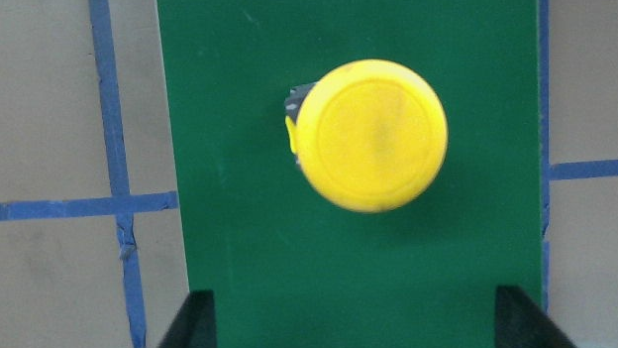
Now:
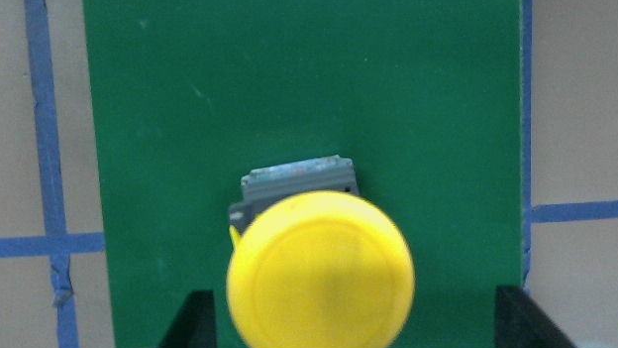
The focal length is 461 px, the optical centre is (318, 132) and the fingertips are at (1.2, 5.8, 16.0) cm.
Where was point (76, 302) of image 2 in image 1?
[139, 256]
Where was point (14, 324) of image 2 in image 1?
[85, 276]
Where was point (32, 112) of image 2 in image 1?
[97, 88]
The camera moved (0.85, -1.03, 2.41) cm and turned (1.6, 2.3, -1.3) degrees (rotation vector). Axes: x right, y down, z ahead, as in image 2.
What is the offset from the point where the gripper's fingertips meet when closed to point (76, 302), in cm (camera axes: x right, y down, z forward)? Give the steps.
In image 1: (139, 256)
Lens distortion: small
With the camera's turn undone = (139, 256) rotated by (-1.6, -2.3, 1.3) degrees = (113, 268)
Shift in x = 113 - 76 = 37 px
Pixels from centre = 113 - 318 = -205 px
Depth = (focal length * move right - pixels from centre * move ahead) / shift = (461 * 0.85 - (-205) * 2.41) / 37 = (391.85 - (-494.05)) / 37 = 885.9 / 37 = 23.9 cm
Right of the camera = (x - centre x) * depth / focal length = (76 - 318) * 23.9 / 461 = -12.5 cm
Down from the camera = (y - centre y) * depth / focal length = (302 - 132) * 23.9 / 461 = 8.8 cm
Offset = (right, down, depth) - fingertips = (-12.5, 8.8, 23.9) - (1.2, 5.8, 16.0) = (-13.7, 3.0, 7.9) cm
Between the fingers? no
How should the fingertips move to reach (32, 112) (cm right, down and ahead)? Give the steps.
In image 1: (97, 88)
Lens distortion: small
With the camera's turn undone = (97, 88) rotated by (-1.6, -2.3, 1.3) degrees = (75, 95)
Shift in x = 75 - 32 = 43 px
Pixels from centre = 75 - 318 = -243 px
Depth = (focal length * move right - pixels from centre * move ahead) / shift = (461 * 0.85 - (-243) * 2.41) / 43 = (391.85 - (-585.63)) / 43 = 977.48 / 43 = 22.7 cm
Right of the camera = (x - centre x) * depth / focal length = (32 - 318) * 22.7 / 461 = -14.1 cm
Down from the camera = (y - centre y) * depth / focal length = (112 - 132) * 22.7 / 461 = -1.0 cm
Offset = (right, down, depth) - fingertips = (-14.1, -1.0, 22.7) - (1.2, 5.8, 16.0) = (-15.3, -6.8, 6.7) cm
Between the fingers? no
